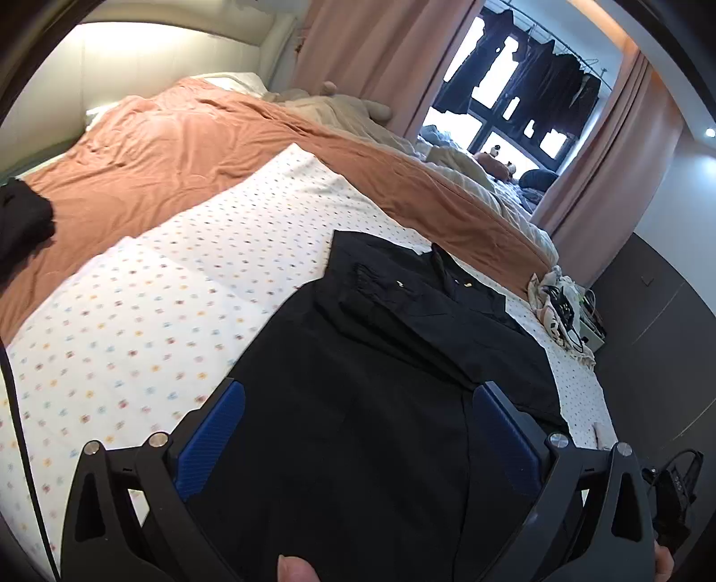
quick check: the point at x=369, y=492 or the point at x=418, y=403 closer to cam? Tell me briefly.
The point at x=369, y=492 is closest.
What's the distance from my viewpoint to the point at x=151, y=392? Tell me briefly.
Around 186 millimetres.
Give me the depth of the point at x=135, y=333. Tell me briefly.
It's about 212 millimetres away.
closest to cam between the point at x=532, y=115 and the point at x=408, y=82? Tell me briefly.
Closer: the point at x=408, y=82
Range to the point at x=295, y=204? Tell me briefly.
558 millimetres or so.
